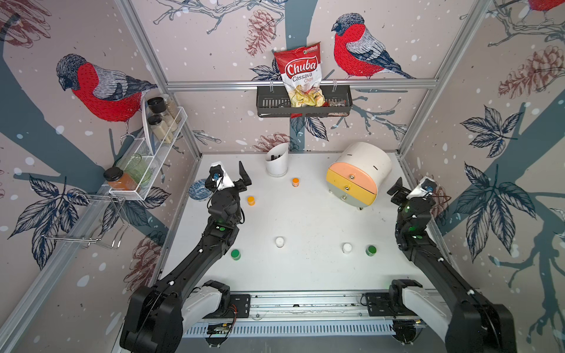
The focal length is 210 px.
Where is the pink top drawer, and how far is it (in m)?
(355, 174), 0.852 m
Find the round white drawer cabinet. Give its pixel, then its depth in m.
(355, 178), 0.850 m
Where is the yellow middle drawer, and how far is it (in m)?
(368, 196), 0.856 m
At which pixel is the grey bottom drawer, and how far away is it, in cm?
(344, 196), 96.4 cm
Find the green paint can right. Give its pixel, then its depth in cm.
(371, 251), 83.9 cm
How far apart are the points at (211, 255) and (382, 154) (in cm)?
74.2
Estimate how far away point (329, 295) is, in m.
0.780
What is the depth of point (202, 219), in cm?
96.9
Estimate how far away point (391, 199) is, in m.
0.760
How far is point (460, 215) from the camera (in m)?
0.860
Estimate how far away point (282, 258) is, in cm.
86.4
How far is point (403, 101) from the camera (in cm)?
106.2
